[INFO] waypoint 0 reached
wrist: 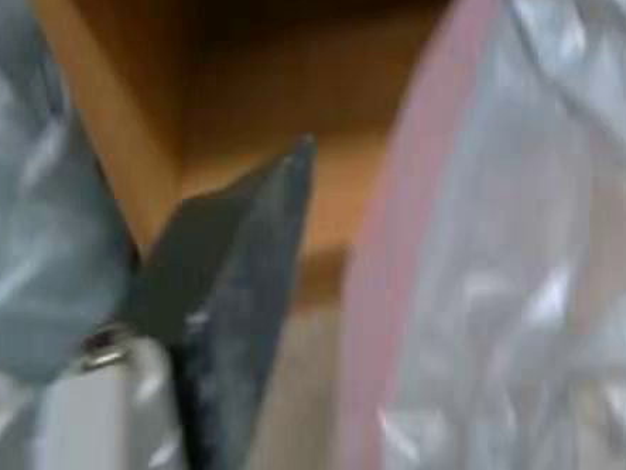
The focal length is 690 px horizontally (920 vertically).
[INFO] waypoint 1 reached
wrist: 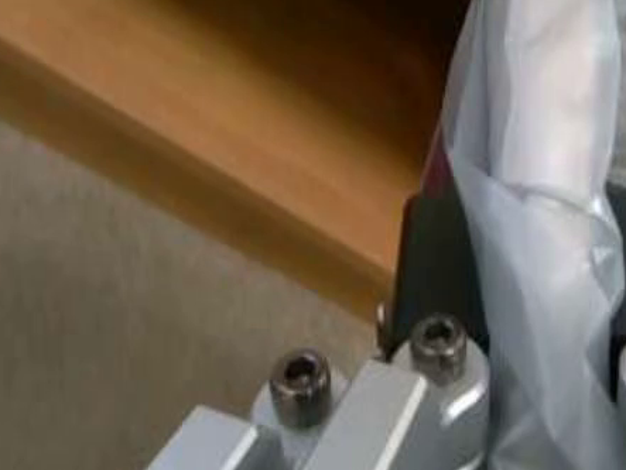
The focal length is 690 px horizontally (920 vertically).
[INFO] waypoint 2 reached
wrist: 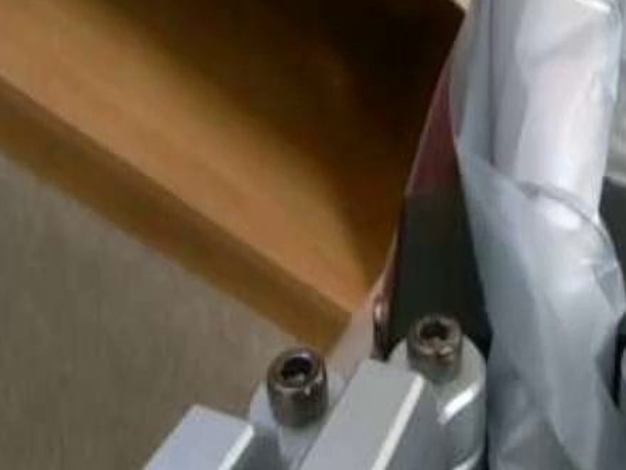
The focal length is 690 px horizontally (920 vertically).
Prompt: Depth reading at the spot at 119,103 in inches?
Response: 18.3

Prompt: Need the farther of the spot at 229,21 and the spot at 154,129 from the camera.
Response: spot at 229,21

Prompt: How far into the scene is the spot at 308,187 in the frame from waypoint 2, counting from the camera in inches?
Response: 21.0

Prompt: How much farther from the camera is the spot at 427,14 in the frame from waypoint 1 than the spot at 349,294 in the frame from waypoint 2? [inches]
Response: 4.1

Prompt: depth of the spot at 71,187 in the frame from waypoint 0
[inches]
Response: 18.3

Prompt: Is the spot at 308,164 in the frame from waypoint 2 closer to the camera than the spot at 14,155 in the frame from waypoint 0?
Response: no

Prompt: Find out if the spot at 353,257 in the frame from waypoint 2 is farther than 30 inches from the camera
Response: no

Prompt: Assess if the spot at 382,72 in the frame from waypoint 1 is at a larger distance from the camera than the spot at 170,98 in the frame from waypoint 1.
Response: yes

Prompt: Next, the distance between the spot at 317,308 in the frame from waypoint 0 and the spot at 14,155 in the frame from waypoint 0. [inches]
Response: 8.3

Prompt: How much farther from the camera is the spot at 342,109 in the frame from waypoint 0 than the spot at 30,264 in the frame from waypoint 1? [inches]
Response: 3.9

